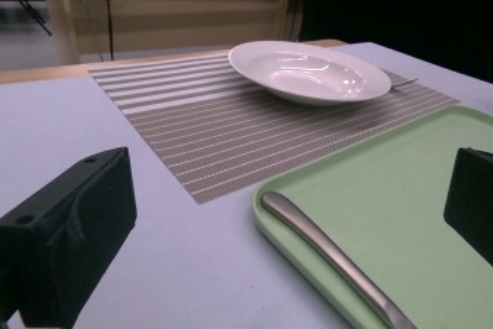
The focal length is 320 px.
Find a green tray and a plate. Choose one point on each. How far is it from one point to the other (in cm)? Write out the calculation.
Green tray: at (370, 192), depth ≈ 26.4 cm
Plate: at (310, 75), depth ≈ 47.4 cm
Difference in the image plane ≈ 15.0 cm
Depth difference = 47.4 - 26.4 = 21.0 cm
Straight-line distance = √(difference in the image plane² + depth difference²) = √(15.0² + 21.0²) = 25.8 cm
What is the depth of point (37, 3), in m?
2.973
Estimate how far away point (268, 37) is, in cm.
205.5
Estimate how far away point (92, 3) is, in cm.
134.2
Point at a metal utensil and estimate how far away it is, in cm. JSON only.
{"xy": [278, 205], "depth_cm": 22.5}
